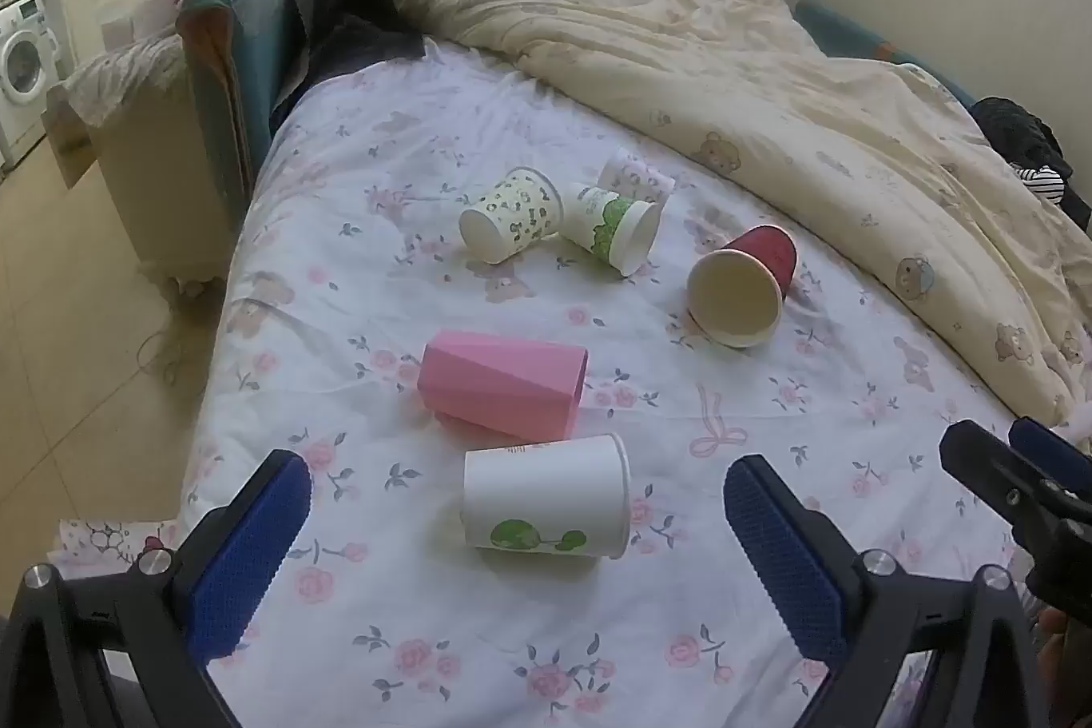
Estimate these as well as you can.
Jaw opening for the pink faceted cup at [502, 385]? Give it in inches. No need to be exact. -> I'd put it at 2 inches.
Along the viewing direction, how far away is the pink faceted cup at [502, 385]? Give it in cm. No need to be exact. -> It's 28 centimeters away.
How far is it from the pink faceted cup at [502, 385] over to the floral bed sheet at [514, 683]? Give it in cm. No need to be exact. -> 17 centimeters or so.
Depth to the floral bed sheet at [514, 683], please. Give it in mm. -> Looks like 200 millimeters.
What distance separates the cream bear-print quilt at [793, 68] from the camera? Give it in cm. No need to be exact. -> Looks like 80 centimeters.
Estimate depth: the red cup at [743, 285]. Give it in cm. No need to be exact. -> 37 centimeters from the camera.
